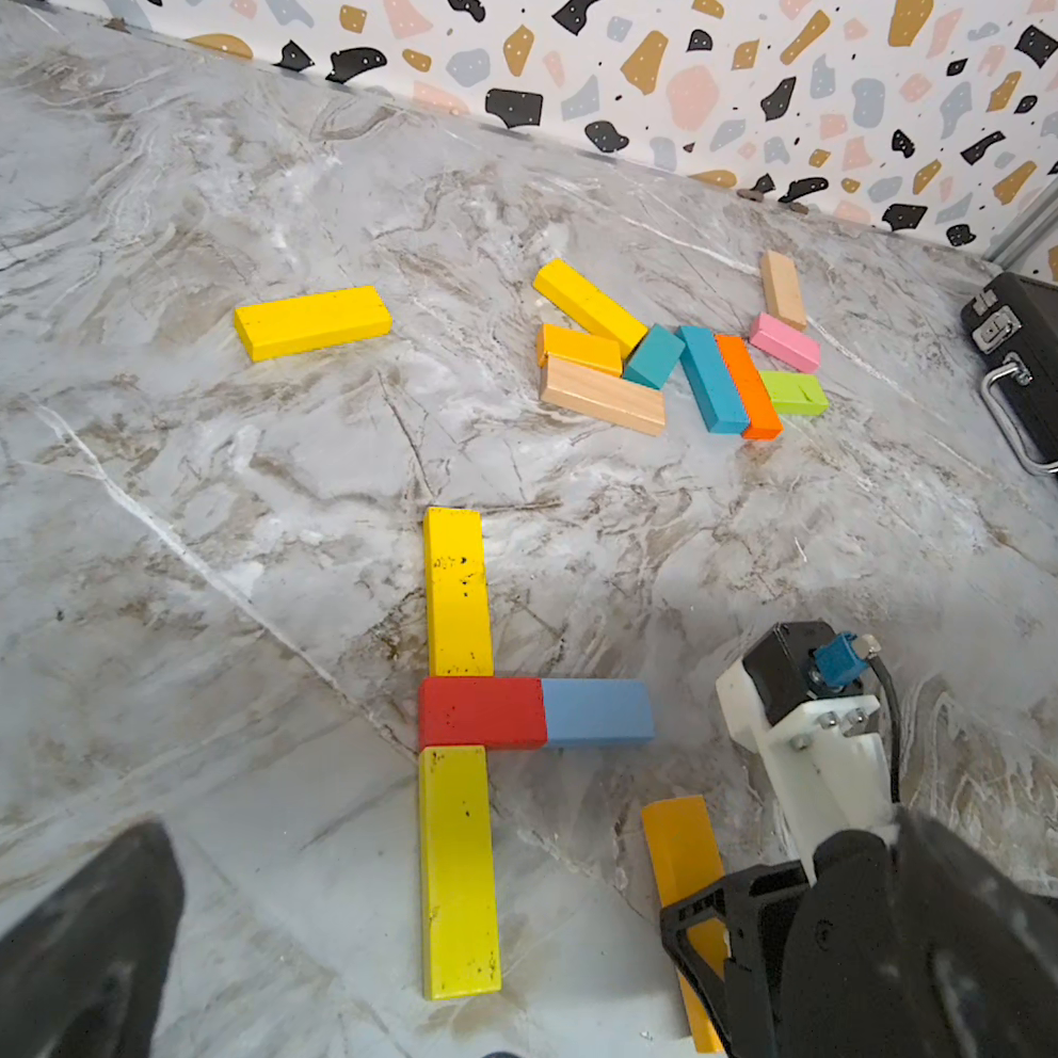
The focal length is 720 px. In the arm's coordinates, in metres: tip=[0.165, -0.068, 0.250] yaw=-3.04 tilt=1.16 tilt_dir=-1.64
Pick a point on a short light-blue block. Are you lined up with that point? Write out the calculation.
Short light-blue block: pixel (597, 710)
Going straight down, the gripper lands at: (301, 979)
Error right in the picture ≈ 0.123 m
Error up in the picture ≈ 0.105 m
Picture right, in the arm's axes = (cos(yaw), sin(yaw)) = (cos(-3.04), sin(-3.04)) = (-0.995, -0.101)
Picture up, in the arm's axes = (-sin(yaw), cos(yaw)) = (0.101, -0.995)
Move = error right * picture right + error up * picture up = 0.123 * (-0.995, -0.101) + 0.105 * (0.101, -0.995) = (-0.112, -0.117) m
New position = tip + move = (0.165, -0.068) + (-0.112, -0.117) = (0.053, -0.185) m
Distance to move = sqrt((-0.112)^2 + (-0.117)^2) = 0.162 m
Lined up (within 0.02 m)? 0.162 >= 0.02, so no
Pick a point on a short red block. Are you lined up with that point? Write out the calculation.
Short red block: pixel (481, 715)
Going straight down, the gripper lands at: (301, 979)
Error right in the picture ≈ 0.063 m
Error up in the picture ≈ 0.096 m
Picture right, in the arm's axes = (cos(yaw), sin(yaw)) = (cos(-3.04), sin(-3.04)) = (-0.995, -0.101)
Picture up, in the arm's axes = (-sin(yaw), cos(yaw)) = (0.101, -0.995)
Move = error right * picture right + error up * picture up = 0.063 * (-0.995, -0.101) + 0.096 * (0.101, -0.995) = (-0.053, -0.102) m
New position = tip + move = (0.165, -0.068) + (-0.053, -0.102) = (0.112, -0.170) m
Distance to move = sqrt((-0.053)^2 + (-0.102)^2) = 0.115 m
Lined up (within 0.02 m)? 0.115 >= 0.02, so no
